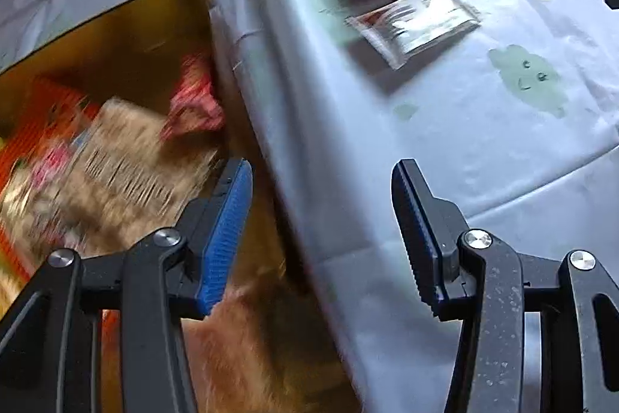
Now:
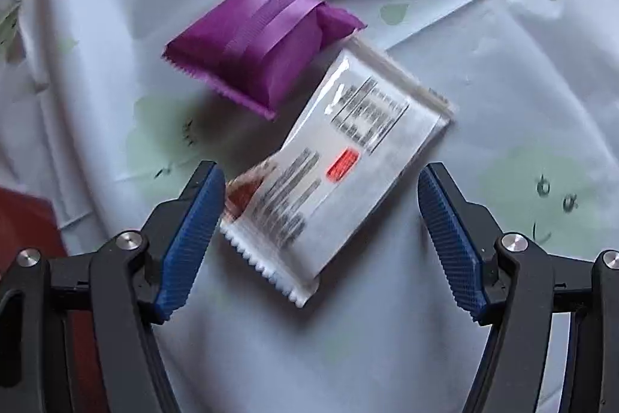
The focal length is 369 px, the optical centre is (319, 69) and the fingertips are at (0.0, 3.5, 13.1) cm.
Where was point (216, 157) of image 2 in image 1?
[356, 13]
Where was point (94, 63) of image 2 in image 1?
out of view
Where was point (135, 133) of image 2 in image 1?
out of view
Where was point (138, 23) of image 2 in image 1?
out of view
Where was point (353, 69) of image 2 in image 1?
out of view
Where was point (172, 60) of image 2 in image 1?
out of view
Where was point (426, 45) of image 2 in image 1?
out of view
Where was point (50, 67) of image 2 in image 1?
out of view
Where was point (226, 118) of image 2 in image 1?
out of view
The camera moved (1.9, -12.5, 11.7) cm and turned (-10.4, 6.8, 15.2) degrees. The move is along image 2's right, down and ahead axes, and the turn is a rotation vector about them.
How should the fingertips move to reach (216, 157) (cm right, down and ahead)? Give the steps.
Same point in image 1: (356, 13)
Lens distortion: small
Without the rotation = (356, 13) rotated by (10.4, -6.8, -15.2) degrees = (287, -60)
Parallax in y = -60 - 157 = -217 px
Pixels from centre = -60 - 69 = -129 px
Depth = (focal length * move down - pixels from centre * move ahead) / parallax = (369 * (-12.5) - (-129) * 11.7) / (-217) = (-4612.5 - (-1509.3)) / (-217) = -3103.2 / (-217) = 14.3 cm
Right of the camera: about -4.2 cm
Down from the camera: about 3.6 cm
From the fingertips = (right, down, depth) - fingertips = (-4.2, 3.6, 14.3) - (0.0, 3.5, 13.1) = (-4.2, 0.1, 1.2) cm
If I closed now, would that point be between the fingertips? maybe
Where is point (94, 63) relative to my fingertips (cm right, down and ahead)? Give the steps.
Same point in image 1: out of view, so can't triangulate
Estimated depth: about 15.1 cm
Right of the camera: about -10.7 cm
Down from the camera: about -0.3 cm
From the fingertips = (right, down, depth) - fingertips = (-10.7, -0.3, 15.1) - (0.0, 3.5, 13.1) = (-10.7, -3.8, 2.0) cm
If I closed now, would that point be between the fingertips? no
